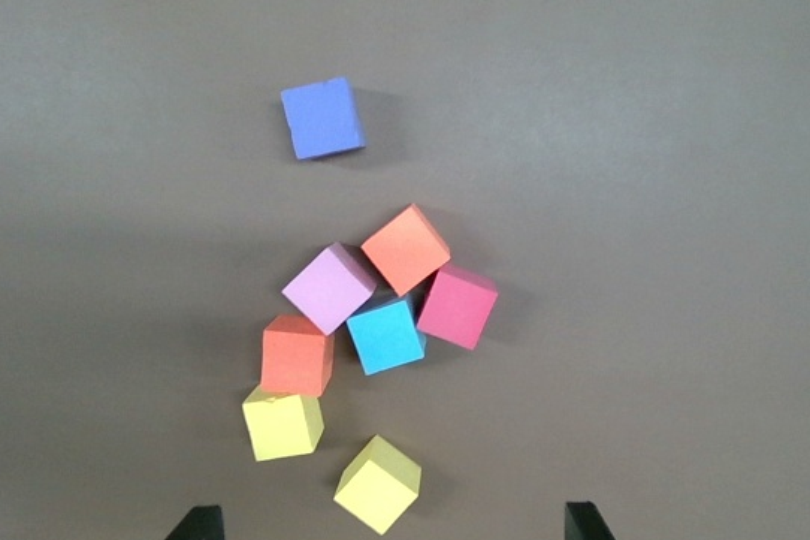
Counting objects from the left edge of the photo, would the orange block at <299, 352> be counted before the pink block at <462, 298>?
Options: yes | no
yes

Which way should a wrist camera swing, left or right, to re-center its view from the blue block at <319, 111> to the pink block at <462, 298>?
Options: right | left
right

